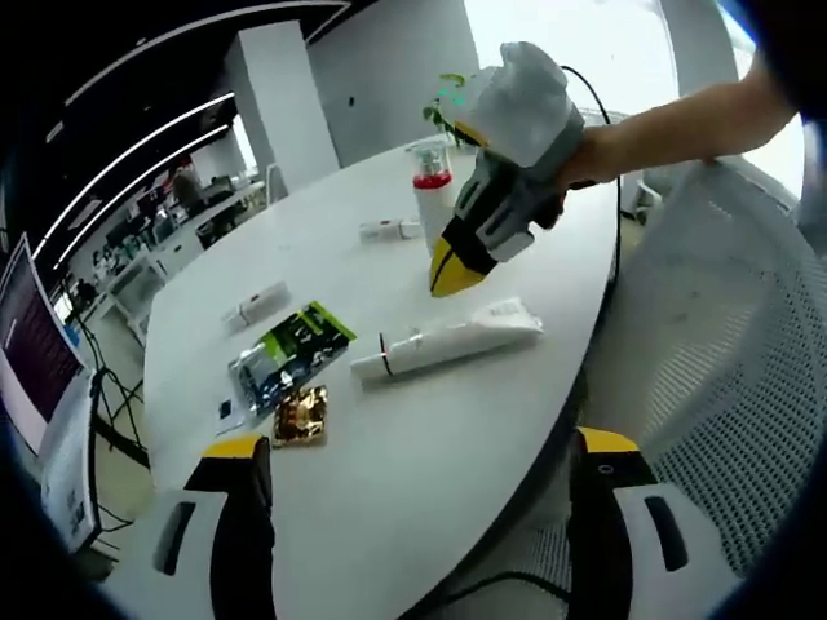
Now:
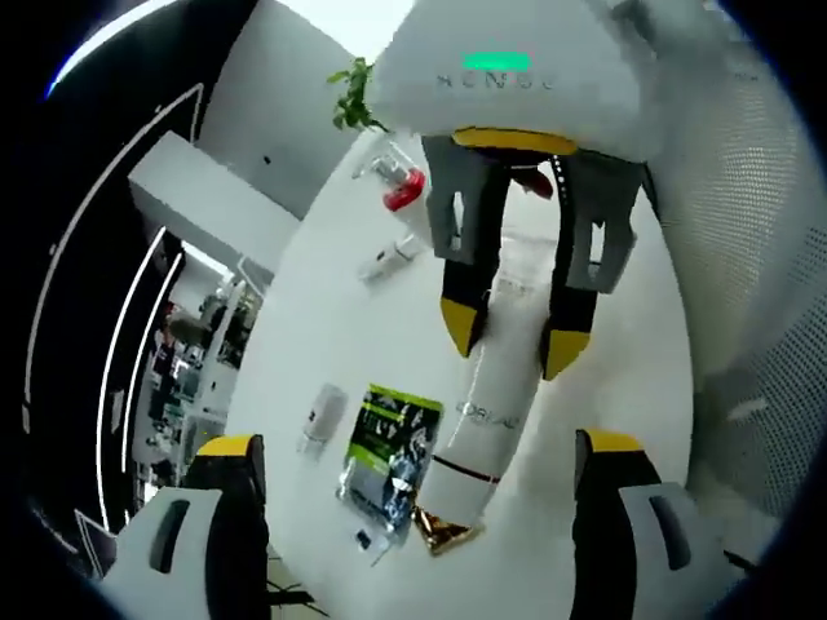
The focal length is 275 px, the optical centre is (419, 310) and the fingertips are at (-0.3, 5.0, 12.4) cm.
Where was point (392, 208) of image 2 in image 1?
[417, 186]
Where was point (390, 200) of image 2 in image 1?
[418, 180]
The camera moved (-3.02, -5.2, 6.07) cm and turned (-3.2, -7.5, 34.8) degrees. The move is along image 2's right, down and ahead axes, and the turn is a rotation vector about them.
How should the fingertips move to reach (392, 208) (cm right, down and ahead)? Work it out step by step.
Same point in image 1: (417, 186)
Lens distortion: too large to triangulate
Estimated depth ~ 22.4 cm
Right of the camera ~ -2.4 cm
Down from the camera ~ -8.8 cm
From the fingertips = (right, down, depth) - fingertips = (-2.4, -8.8, 22.4) - (-0.3, 5.0, 12.4) = (-2.1, -13.8, 10.0) cm
Is that point where the fingertips would close? no
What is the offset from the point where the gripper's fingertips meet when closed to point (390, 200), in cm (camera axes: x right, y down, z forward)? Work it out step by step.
Same point in image 1: (418, 180)
Lens distortion: too large to triangulate
Estimated depth ~ 22.0 cm
Right of the camera ~ -2.5 cm
Down from the camera ~ -9.3 cm
From the fingertips = (right, down, depth) - fingertips = (-2.5, -9.3, 22.0) - (-0.3, 5.0, 12.4) = (-2.2, -14.3, 9.6) cm
Is that point where the fingertips would close? no
